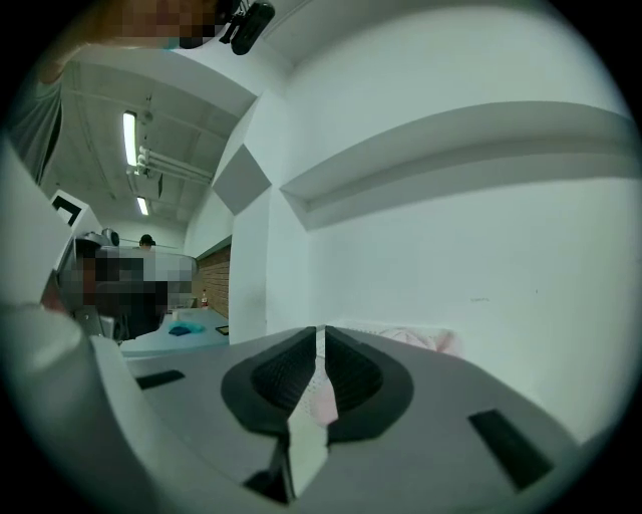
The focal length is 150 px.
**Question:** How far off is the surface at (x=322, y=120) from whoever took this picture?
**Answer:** 18.3 inches

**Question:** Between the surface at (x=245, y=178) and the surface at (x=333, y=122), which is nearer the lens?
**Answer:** the surface at (x=333, y=122)

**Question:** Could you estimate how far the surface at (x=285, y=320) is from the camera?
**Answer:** 20.3 inches

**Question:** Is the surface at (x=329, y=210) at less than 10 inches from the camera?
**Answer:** no

